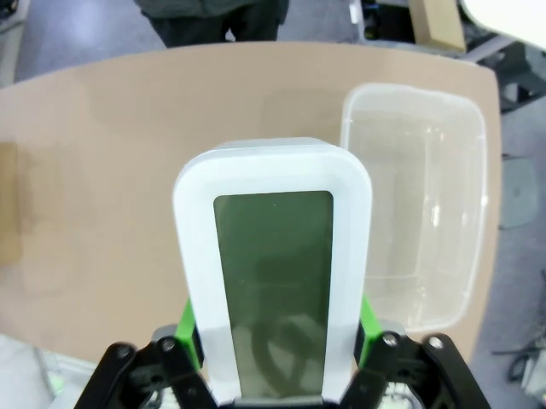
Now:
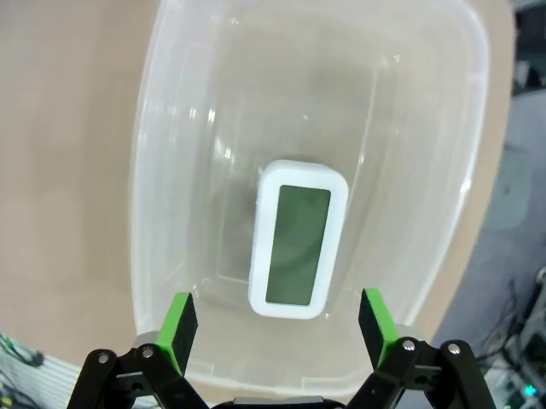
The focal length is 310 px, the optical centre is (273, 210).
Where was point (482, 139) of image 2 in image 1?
[487, 166]
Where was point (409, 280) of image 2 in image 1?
[467, 253]
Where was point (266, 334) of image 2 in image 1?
[386, 318]
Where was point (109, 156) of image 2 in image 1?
hidden
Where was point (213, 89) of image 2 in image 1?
hidden
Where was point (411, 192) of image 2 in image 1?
[456, 207]
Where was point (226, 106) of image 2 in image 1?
hidden
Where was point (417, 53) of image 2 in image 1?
[446, 130]
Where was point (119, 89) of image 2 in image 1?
hidden
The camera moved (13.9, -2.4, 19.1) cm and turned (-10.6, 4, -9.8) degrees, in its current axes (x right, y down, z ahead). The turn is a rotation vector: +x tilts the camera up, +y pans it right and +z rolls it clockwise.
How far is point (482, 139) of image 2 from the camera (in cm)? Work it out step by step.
Same point in image 1: (487, 166)
Lens distortion: too large to triangulate
Estimated depth: about 27.1 cm
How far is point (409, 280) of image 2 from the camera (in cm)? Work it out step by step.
Same point in image 1: (467, 253)
Lens distortion: too large to triangulate
Estimated depth: about 23.2 cm
